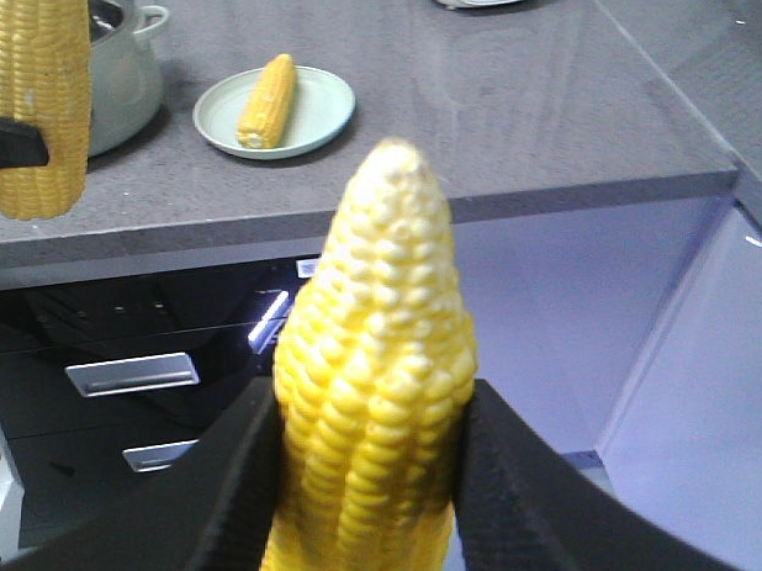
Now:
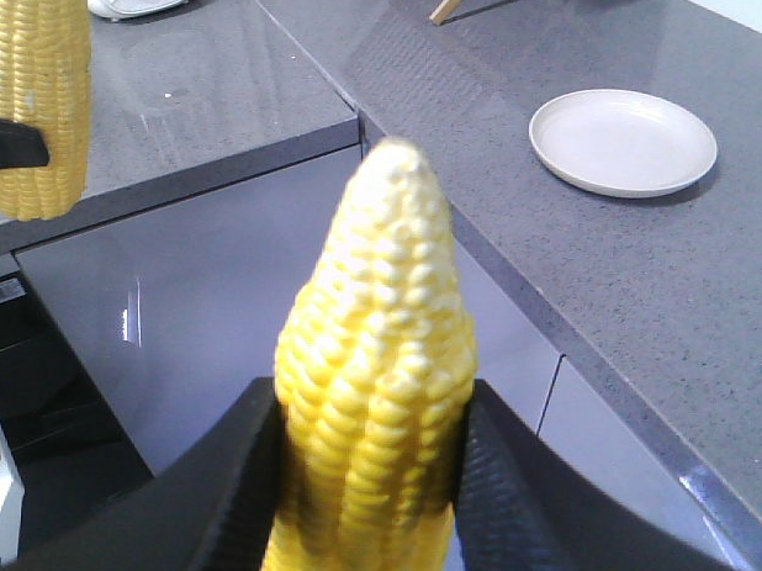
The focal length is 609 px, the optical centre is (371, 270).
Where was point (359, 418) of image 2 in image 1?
moved
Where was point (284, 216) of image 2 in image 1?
hidden
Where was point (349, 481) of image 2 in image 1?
moved
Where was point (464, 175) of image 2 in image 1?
[617, 139]
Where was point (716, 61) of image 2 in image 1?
out of view
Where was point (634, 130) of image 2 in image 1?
out of view
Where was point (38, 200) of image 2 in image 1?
moved
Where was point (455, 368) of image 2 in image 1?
moved
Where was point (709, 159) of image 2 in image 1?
out of view
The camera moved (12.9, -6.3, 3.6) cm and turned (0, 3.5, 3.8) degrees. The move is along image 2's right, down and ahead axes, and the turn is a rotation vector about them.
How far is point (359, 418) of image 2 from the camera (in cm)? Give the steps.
Same point in image 1: it moved, so can't triangulate
Depth: about 10.1 cm
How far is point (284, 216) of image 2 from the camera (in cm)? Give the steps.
Same point in image 1: hidden, so can't triangulate
Depth: about 87.5 cm
